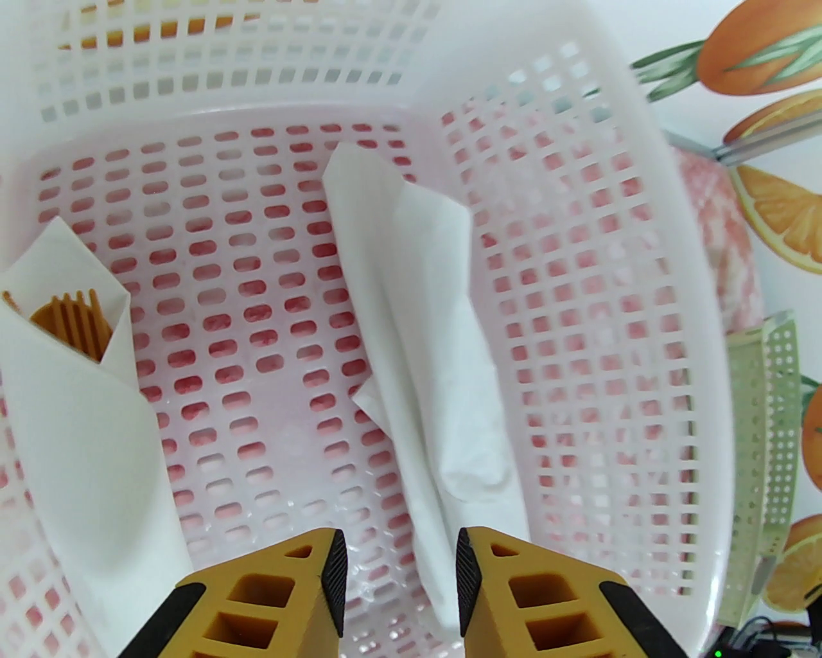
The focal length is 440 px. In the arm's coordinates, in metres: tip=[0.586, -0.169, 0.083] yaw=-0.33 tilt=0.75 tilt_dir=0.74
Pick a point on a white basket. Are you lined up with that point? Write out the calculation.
White basket: at (183, 151)
Going straight down, the gripper lands at: (300, 481)
Gap right in the image ≈ -0.056 m
Gap up in the image ≈ 0.126 m
Image right, in the arm's axes = (cos(yaw), sin(yaw)) = (cos(-0.33), sin(-0.33)) = (0.946, -0.324)
Image up, in the arm's axes = (-sin(yaw), cos(yaw)) = (0.324, 0.946)
Move = gap right · image right + gap up · image up = -0.056 · (0.946, -0.324) + 0.126 · (0.324, 0.946) = (-0.012, 0.137) m
Goal = tip + move = (0.586, -0.169) + (-0.012, 0.137) = (0.574, -0.032) m
Distance to move = √((-0.012)² + 0.137²) = 0.138 m
Lined up (within 0.02 m)? 0.138 ≥ 0.02, so no
